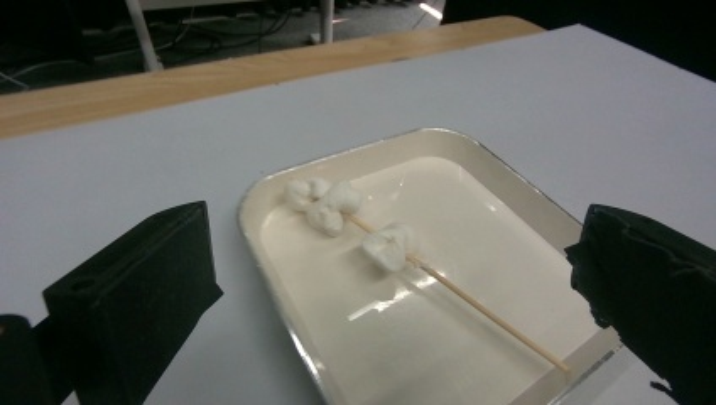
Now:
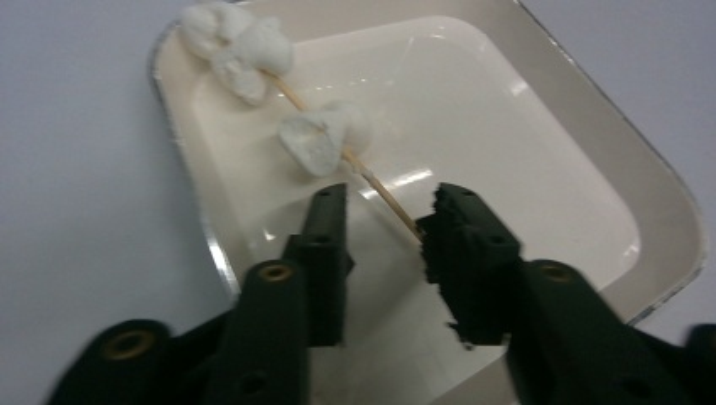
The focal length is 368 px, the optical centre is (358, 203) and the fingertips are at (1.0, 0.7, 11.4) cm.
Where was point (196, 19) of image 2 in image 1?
[297, 187]
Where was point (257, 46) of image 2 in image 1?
[340, 198]
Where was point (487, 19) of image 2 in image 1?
[459, 156]
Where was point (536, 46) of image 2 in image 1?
[497, 172]
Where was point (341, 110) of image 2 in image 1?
[399, 227]
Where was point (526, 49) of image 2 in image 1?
[491, 174]
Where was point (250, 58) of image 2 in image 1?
[337, 205]
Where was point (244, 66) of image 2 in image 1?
[331, 210]
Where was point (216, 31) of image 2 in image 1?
[310, 193]
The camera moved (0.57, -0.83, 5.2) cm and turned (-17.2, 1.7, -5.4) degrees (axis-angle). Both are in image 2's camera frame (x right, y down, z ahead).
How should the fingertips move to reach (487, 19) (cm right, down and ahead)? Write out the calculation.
Match in image 1: (459, 156)
Lens distortion: small, but there's too little parallax to triangulate reliably
Depth ≈ 17.1 cm
Right of the camera = (x − centre x) × depth / focal length = (487 − 358) × 17.1 / 368 = 6.0 cm
Down from the camera = (y − centre y) × depth / focal length = (19 − 203) × 17.1 / 368 = -8.6 cm
Offset = (right, down, depth) − fingertips = (6.0, -8.6, 17.1) − (1.0, 0.7, 11.4) = (5.0, -9.3, 5.7) cm
Between the fingers? no
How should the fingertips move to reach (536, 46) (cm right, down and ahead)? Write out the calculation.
Match in image 1: (497, 172)
Lens distortion: small
Without the rotation = (497, 172) rotated by (17.2, -1.7, 5.4) degrees = (501, 69)
Parallax in x = 501 − 536 = -35 px
Pixels from centre = 501 − 358 = 143 px
Depth = (focal length × move right − pixels from centre × move ahead) / parallax = (368 × 0.57 − 143 × 5.2) / (-35) = (209.76 − 743.6) / (-35) = -533.84 / (-35) = 15.3 cm
Right of the camera = (x − centre x) × depth / focal length = (536 − 358) × 15.3 / 368 = 7.4 cm
Down from the camera = (y − centre y) × depth / focal length = (46 − 203) × 15.3 / 368 = -6.5 cm
Offset = (right, down, depth) − fingertips = (7.4, -6.5, 15.3) − (1.0, 0.7, 11.4) = (6.4, -7.2, 3.9) cm
Between the fingers? no
